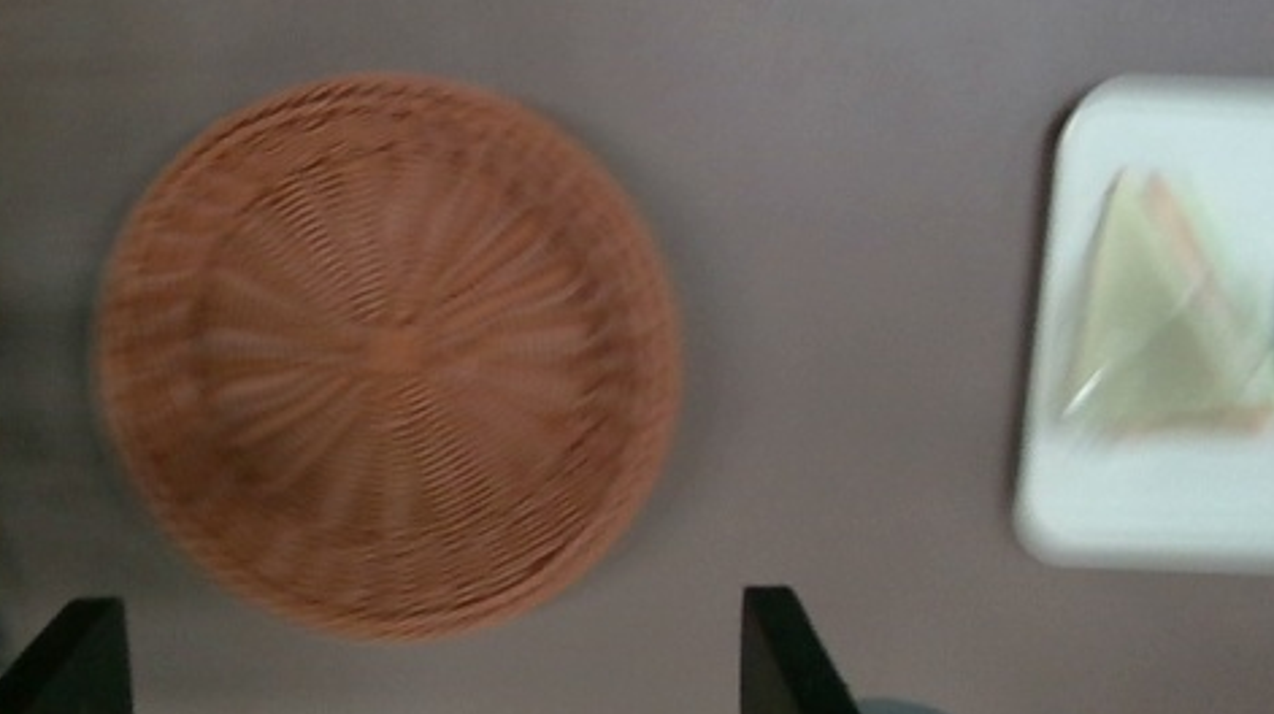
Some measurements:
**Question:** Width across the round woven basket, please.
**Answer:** roughly 29.1 centimetres

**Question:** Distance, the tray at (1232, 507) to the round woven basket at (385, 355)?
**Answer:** roughly 49.3 centimetres

